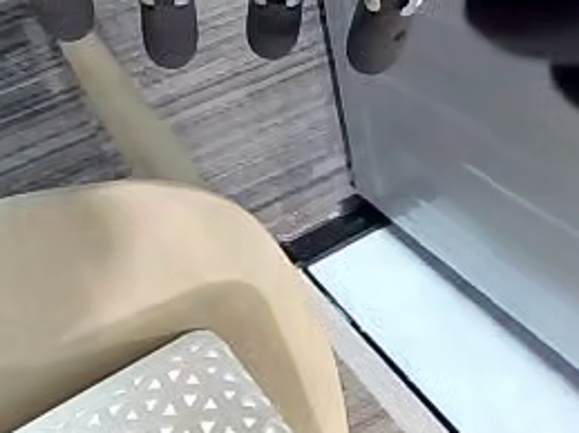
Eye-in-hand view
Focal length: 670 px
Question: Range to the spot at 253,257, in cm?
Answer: Around 27.8 cm.

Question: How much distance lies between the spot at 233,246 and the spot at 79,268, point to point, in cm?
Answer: Around 5.9 cm.

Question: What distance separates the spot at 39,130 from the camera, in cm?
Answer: Around 67.9 cm.

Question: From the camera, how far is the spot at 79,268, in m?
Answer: Around 0.254 m.

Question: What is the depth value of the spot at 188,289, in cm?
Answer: Around 27.4 cm.

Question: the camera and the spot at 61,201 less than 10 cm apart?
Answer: Nope.

